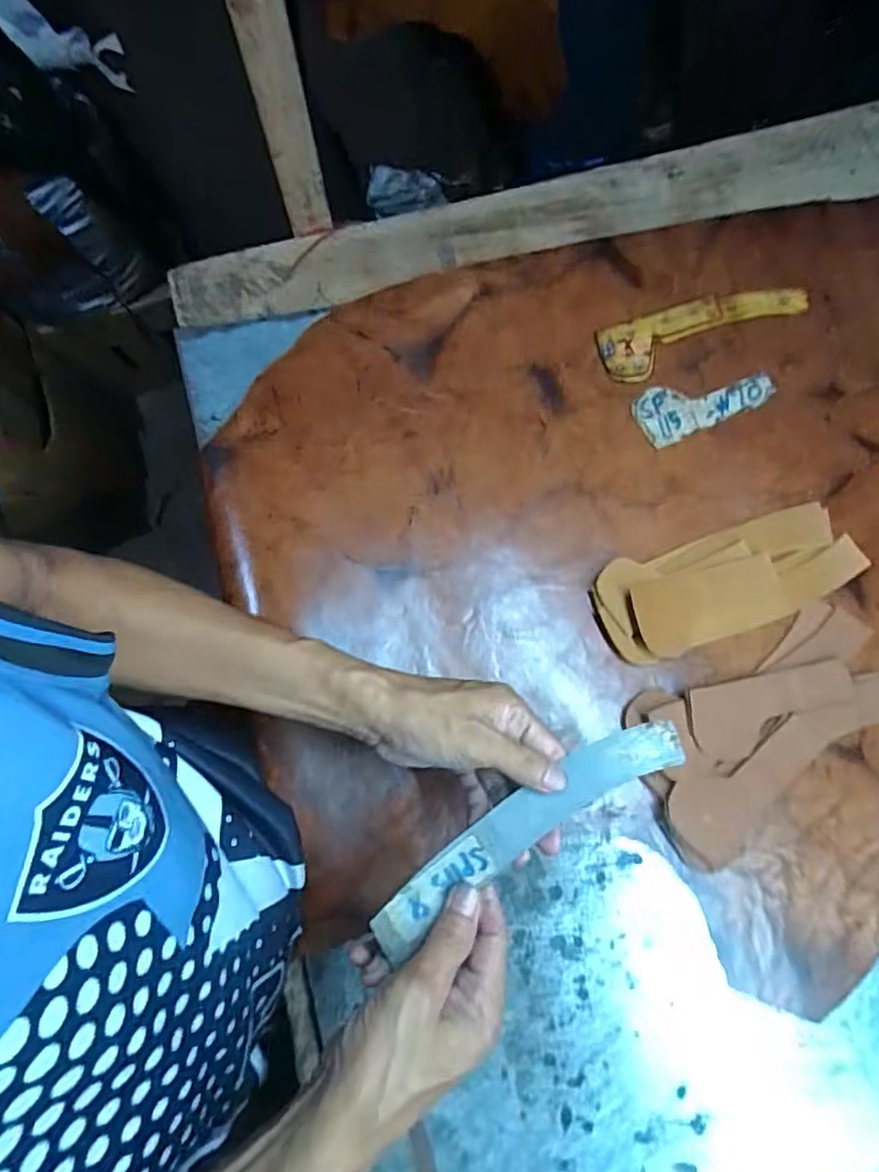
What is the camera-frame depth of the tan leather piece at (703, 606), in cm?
49.0
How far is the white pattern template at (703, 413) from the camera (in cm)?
54.0
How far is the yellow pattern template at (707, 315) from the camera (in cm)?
55.8
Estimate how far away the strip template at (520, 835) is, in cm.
35.6
